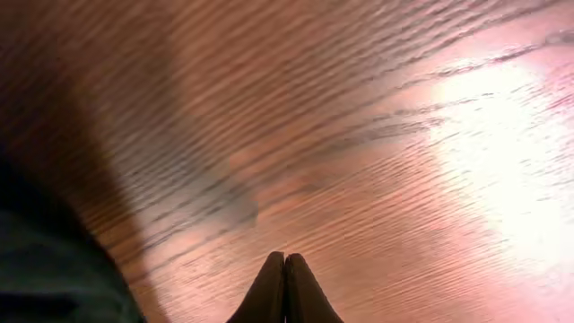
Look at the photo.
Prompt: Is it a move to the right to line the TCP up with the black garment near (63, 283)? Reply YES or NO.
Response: NO

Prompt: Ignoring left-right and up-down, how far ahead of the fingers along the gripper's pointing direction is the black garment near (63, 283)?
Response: About 11 millimetres

